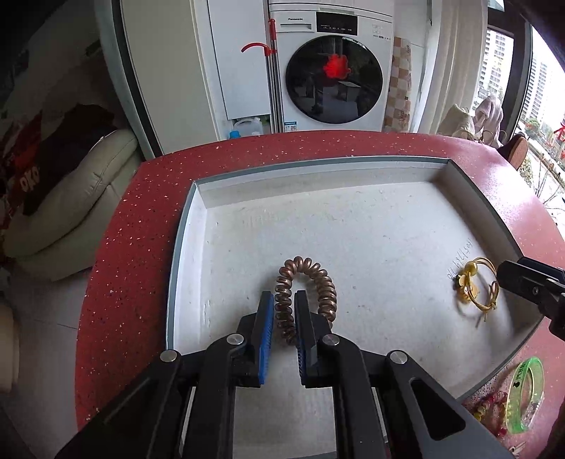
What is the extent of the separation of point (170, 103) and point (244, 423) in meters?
0.896

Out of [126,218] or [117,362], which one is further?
[126,218]

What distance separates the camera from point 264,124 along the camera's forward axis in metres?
1.037

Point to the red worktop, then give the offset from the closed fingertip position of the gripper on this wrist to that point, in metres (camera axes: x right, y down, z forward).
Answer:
[134,226], offset (-0.174, -0.052, 0.079)

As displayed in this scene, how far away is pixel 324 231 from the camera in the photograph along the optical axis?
0.179 meters

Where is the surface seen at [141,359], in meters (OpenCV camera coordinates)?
(-0.112, 0.092, 0.124)

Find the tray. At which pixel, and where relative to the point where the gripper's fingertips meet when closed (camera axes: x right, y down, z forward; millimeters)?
(184,226), offset (-75, -46, 21)

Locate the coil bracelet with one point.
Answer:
(326, 292)

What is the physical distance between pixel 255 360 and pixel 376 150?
0.293 metres

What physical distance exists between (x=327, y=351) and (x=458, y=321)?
5.09 inches

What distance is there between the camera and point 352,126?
1.042m

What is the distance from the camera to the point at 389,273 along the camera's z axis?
15.1 centimetres

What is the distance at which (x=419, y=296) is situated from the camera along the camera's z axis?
13.7 cm

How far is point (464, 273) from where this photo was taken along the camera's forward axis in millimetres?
138

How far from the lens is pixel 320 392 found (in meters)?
0.108

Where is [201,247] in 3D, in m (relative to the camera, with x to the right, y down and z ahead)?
(-0.070, 0.005, 0.175)

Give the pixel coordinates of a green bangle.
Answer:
(526, 394)

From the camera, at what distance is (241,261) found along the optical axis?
0.550ft

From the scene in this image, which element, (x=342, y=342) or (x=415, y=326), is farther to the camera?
(x=415, y=326)

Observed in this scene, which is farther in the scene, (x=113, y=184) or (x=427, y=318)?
(x=113, y=184)

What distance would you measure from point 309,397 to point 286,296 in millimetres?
67
